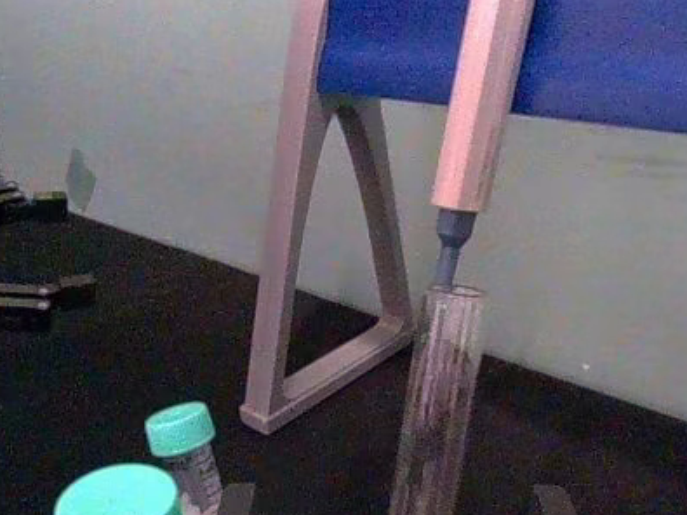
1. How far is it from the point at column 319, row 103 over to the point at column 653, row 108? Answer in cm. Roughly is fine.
18 centimeters
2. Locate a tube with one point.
column 433, row 463
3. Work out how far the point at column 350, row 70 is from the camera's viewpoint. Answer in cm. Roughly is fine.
37 centimeters
